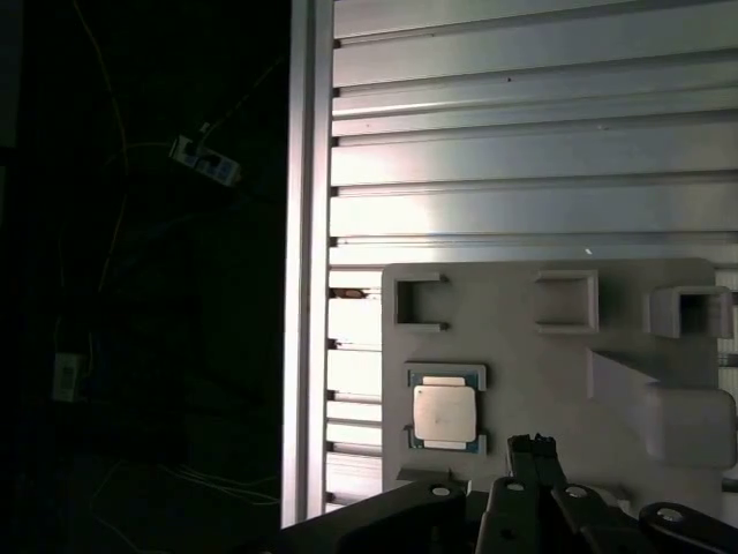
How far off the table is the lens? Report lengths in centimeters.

33.3 centimeters

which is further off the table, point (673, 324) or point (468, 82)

point (673, 324)

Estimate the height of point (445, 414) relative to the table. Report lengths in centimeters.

1.8 centimeters

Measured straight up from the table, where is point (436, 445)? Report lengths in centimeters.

1.5 centimeters

